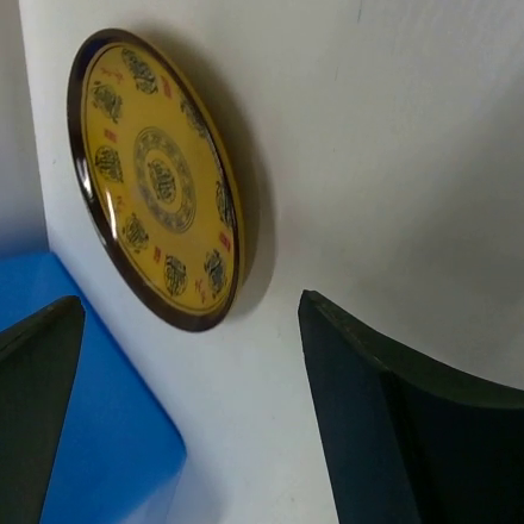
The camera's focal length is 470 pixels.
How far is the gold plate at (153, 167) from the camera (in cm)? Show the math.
Real span: about 14.5 cm
Edges: (97, 34), (215, 322)
Apparent span = sqrt((215 - 97)^2 + (322 - 34)^2) = 311 px
Depth = focal length * real span / apparent span = 470 * 14.5 / 311 = 21.9 cm
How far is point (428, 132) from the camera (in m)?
0.126
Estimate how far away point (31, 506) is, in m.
0.104
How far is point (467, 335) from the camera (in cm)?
13.7
